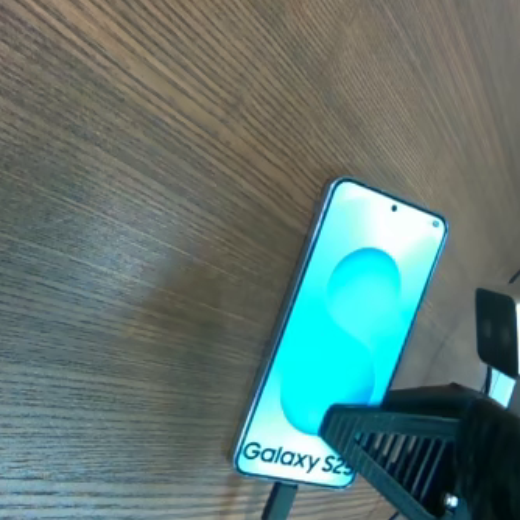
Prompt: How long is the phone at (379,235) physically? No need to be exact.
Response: around 0.15 m

